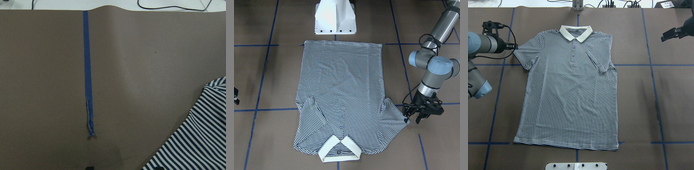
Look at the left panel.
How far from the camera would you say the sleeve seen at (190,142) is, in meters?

Its depth is about 0.214 meters.

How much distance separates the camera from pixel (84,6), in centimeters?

Around 51.6 centimeters.

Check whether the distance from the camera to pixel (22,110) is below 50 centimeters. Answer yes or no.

Yes.

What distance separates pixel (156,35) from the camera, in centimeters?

Roughly 31.7 centimeters.

